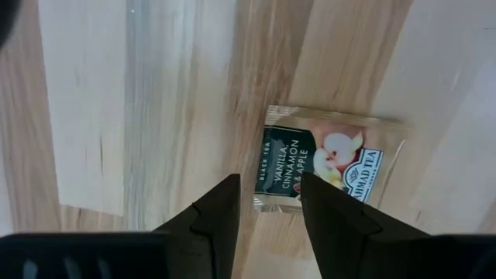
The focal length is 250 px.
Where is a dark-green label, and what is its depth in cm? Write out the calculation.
Pixel: (288, 144)
Endpoints: (260, 158), (312, 166)
Span in pixels = √((312 − 260)² + (166 − 158)²) = 53 px
Physical span ≈ 3.0 cm
Distance = focal length × physical span ÷ span in pixels = 250 × 3.0 ÷ 53 = 14.2 cm
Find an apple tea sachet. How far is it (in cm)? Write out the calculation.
Pixel: (338, 146)
Endpoints: (260, 156), (389, 174)
Span in pixels = √((389 − 260)² + (174 − 156)²) = 130 px
Physical span ≈ 7.6 cm
Distance = focal length × physical span ÷ span in pixels = 250 × 7.6 ÷ 130 = 14.6 cm
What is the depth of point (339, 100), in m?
0.131
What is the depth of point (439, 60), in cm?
12.1
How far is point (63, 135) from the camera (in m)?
0.146
